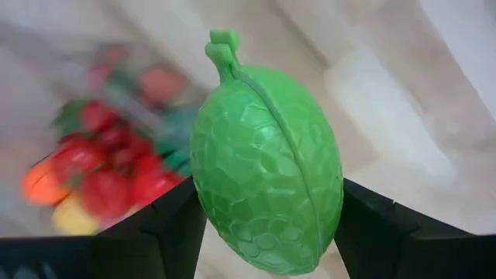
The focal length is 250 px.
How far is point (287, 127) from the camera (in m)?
0.07
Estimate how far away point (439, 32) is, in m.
0.18
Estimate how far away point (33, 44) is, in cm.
24.2
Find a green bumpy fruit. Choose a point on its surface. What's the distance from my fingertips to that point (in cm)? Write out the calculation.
Where the fingertips would meet: at (271, 181), depth ≈ 10.9 cm
Green bumpy fruit: at (266, 167), depth ≈ 6.6 cm
Ahead = object depth - fingertip depth = 6.6 - 10.9 = -4.3 cm
Right of the fingertips ≈ -0.5 cm
Down from the fingertips ≈ -1.1 cm
Total distance = √(ahead² + right² + down²) = √((-4.3)² + (-0.5)² + (-1.1)²) = 4.5 cm
